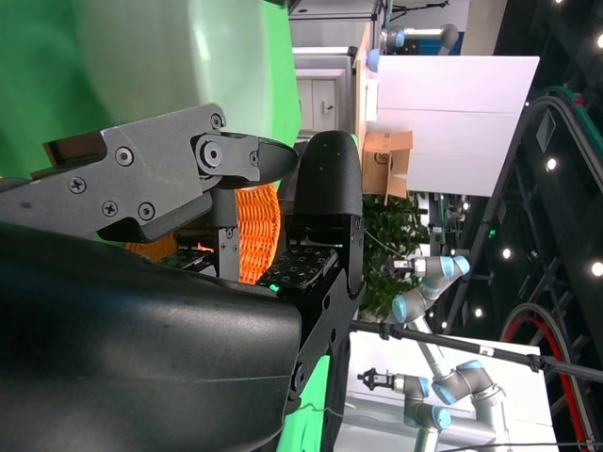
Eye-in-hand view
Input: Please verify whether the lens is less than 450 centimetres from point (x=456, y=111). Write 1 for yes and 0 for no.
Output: 1
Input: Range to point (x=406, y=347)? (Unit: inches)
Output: About 79.2 inches.
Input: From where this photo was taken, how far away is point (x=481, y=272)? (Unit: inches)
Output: About 221.8 inches.
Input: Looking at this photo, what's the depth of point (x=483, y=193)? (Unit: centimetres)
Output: About 296.4 centimetres.
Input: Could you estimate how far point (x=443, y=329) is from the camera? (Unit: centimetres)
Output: About 554.4 centimetres.
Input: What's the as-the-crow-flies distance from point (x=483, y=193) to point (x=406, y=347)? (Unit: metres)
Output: About 1.606 metres.
